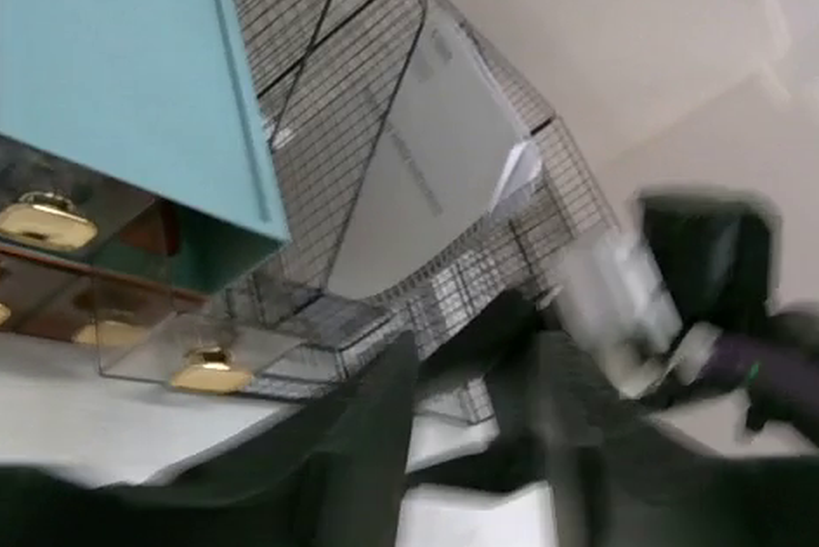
In the picture, if the gold handle @ column 45, row 221 slid a little to the left, would the sideways gap between the gold handle @ column 45, row 221 and the gold knob @ column 210, row 372 widen?
Answer:
yes
If the camera panned left, would the gold knob @ column 210, row 372's distance from the centre of the view grow?
Answer:
no
Printing this photo line by line beginning at the top, would the gold handle @ column 45, row 221 start printing later than the gold knob @ column 210, row 372?
Answer:
no
Would turning the camera to the right make the gold handle @ column 45, row 221 drift toward the edge of the frame?
Answer:
yes
